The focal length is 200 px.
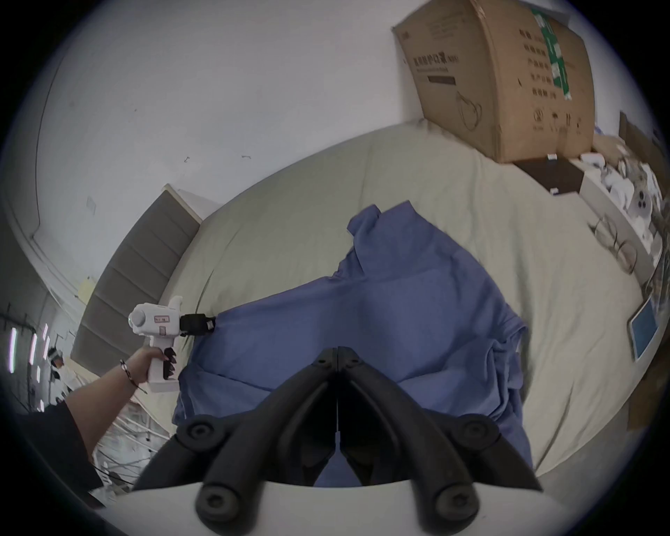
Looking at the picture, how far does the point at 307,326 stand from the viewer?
1.030 feet

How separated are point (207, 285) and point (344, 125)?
35.91 inches

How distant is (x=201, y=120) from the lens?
68.5cm

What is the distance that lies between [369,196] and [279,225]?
0.269m

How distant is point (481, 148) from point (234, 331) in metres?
0.807

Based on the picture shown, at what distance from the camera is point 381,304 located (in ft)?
0.918

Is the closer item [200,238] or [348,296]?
[348,296]

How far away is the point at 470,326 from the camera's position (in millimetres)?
206

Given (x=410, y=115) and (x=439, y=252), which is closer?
(x=439, y=252)

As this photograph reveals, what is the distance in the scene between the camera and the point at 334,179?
1.951 ft

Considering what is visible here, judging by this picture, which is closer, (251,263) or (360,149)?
(251,263)

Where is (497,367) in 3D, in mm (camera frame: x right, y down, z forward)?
(184, 113, 155)

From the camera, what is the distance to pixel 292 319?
13.10 inches

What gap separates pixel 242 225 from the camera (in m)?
0.704

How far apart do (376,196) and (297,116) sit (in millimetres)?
694

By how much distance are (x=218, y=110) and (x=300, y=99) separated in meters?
0.424

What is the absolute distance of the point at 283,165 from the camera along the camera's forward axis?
959 millimetres

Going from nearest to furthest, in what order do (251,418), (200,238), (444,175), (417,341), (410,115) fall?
(251,418) < (417,341) < (444,175) < (410,115) < (200,238)

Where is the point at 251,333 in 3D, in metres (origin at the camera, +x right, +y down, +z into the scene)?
(-0.163, 0.126, 0.353)

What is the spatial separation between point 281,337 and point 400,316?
0.200m

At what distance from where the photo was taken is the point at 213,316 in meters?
0.420

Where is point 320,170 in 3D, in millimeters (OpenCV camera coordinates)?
(-55, -372, 694)

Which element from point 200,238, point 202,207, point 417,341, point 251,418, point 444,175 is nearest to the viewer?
point 251,418
